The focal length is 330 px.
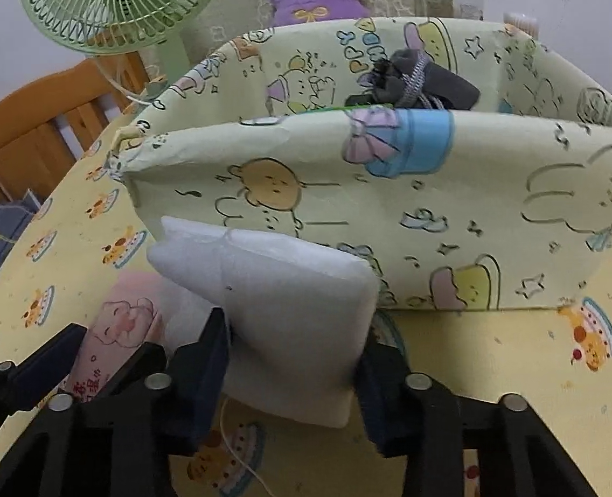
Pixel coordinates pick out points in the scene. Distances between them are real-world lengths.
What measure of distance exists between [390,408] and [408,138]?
2.68 inches

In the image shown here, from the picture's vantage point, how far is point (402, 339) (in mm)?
142

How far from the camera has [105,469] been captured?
0.059m

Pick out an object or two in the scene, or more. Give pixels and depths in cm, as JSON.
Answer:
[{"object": "yellow cartoon-print fabric basket", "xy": [398, 210], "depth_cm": 10.1}]

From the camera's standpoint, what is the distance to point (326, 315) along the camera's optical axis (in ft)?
0.296

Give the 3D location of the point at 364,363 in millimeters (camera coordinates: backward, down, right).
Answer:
(-92, 34, 17)

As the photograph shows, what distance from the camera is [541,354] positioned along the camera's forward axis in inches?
4.70

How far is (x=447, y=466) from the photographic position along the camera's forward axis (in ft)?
0.169

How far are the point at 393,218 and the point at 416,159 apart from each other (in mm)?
24

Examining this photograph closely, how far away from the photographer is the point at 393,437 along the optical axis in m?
0.067

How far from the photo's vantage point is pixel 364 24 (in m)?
0.177

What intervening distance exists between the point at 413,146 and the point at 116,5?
307 millimetres

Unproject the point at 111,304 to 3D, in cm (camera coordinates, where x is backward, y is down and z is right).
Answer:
(-14.1, 2.8, -9.4)

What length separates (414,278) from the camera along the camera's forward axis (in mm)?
125

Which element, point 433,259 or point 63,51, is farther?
point 63,51

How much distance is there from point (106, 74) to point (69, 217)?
17.2cm

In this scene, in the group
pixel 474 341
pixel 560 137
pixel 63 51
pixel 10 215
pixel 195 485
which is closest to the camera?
pixel 560 137

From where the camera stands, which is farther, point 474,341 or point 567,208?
point 474,341
